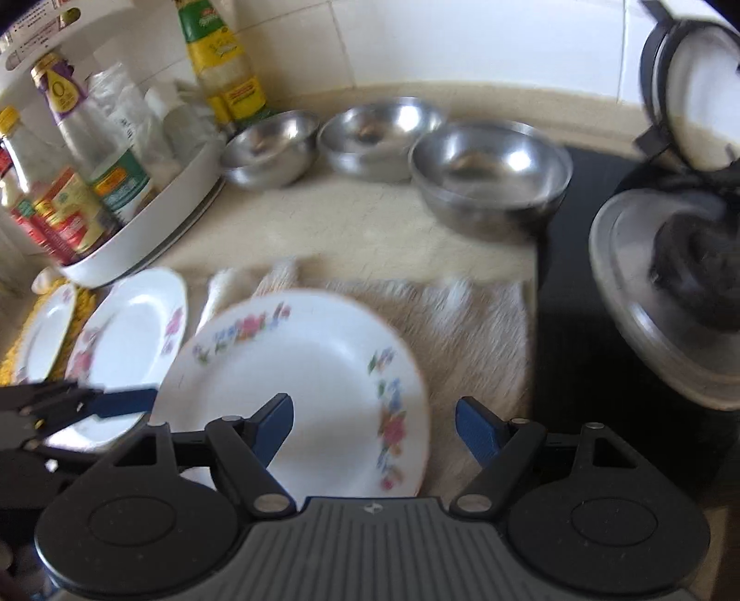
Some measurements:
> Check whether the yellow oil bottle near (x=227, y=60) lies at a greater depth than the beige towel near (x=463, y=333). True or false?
true
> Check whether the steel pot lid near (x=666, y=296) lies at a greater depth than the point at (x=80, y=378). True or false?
false
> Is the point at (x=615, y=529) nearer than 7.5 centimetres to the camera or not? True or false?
true
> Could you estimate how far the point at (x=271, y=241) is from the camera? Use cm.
Somewhere near 28.3 centimetres.
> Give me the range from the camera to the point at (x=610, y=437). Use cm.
The camera is 7.2 centimetres from the point at (x=610, y=437).
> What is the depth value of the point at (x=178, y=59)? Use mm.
That's 334 millimetres.
